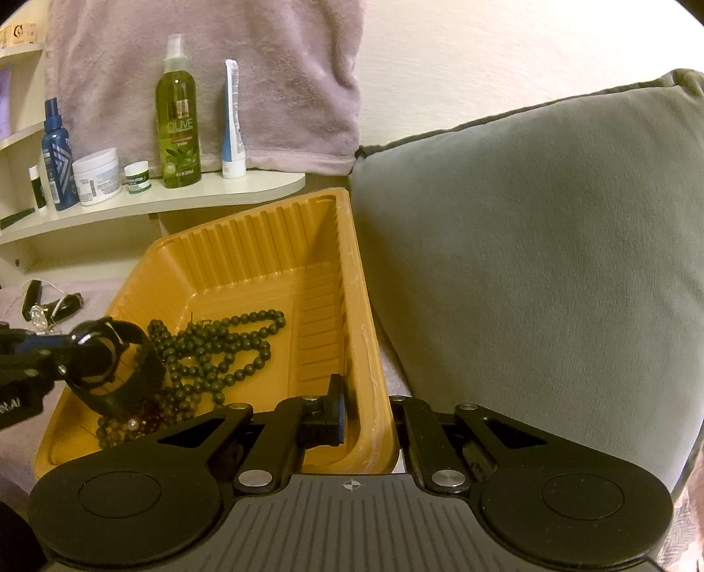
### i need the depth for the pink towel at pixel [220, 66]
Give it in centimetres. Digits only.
27.1

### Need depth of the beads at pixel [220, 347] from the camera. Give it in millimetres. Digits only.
226

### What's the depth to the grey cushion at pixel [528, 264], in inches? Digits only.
6.5

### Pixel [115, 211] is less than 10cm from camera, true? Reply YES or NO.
NO

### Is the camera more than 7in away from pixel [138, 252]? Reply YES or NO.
YES

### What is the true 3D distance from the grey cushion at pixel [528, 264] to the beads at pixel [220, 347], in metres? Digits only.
0.209

